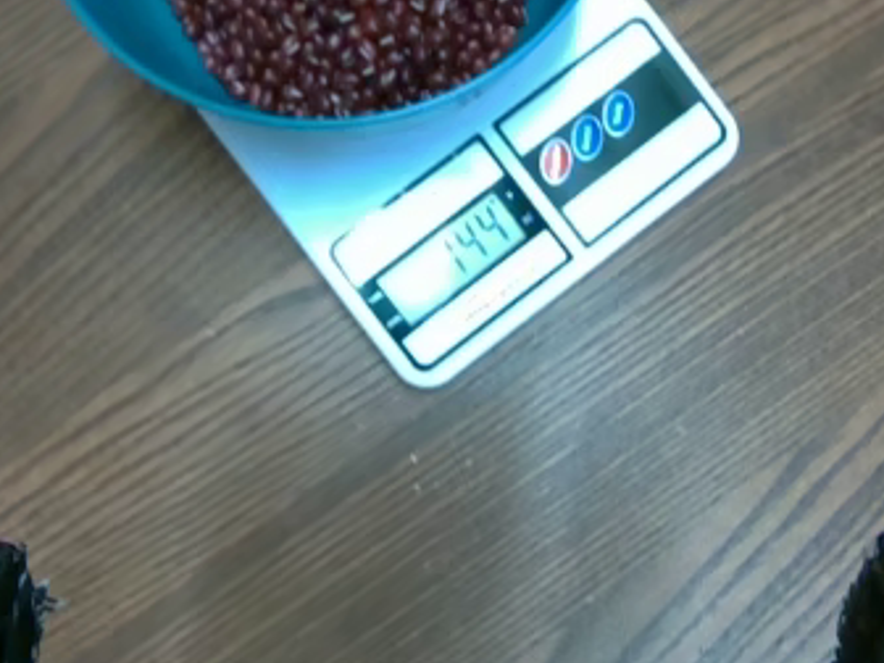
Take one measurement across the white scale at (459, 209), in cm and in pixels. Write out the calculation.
True span ≈ 15.2 cm
Opposite edges: (312, 258), (649, 6)
Apparent span = √((649 − 312)² + (258 − 6)²) = 421 px
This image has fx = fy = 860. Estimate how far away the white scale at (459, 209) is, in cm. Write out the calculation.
Distance = focal length × true span ÷ apparent span = 860 × 15.2 ÷ 421 = 31.0 cm
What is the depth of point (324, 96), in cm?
26.9
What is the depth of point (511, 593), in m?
0.305
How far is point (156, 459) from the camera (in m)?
0.311
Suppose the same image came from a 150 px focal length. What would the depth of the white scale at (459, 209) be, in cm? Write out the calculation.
Distance = focal length × true span ÷ apparent span = 150 × 15.2 ÷ 421 = 5.4 cm
